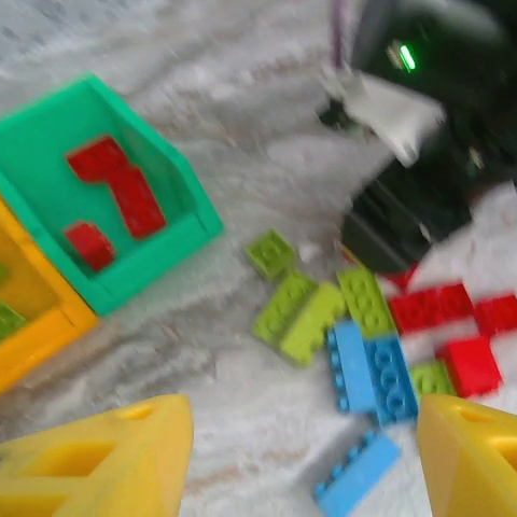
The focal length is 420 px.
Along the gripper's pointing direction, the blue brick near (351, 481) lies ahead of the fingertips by 114 mm.
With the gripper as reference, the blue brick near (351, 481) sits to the right.
